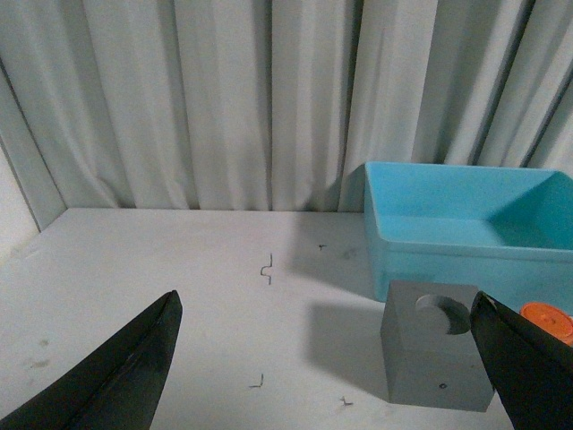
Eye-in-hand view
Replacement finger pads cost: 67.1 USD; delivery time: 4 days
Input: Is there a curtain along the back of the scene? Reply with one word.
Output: Yes
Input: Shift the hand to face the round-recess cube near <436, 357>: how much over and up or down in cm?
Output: right by 12.0 centimetres, then down by 18.4 centimetres
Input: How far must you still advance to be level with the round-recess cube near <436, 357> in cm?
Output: 12.7 centimetres
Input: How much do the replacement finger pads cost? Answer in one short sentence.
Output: The replacement finger pads cost 67.1 USD.
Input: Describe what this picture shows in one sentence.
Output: Two black gripper fingers reach over a pale surface holding a grey block, a light blue open bin and a partly visible orange object, with pale drapes behind.
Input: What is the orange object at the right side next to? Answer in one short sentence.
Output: It is next to the grey block, in front of the blue bin.
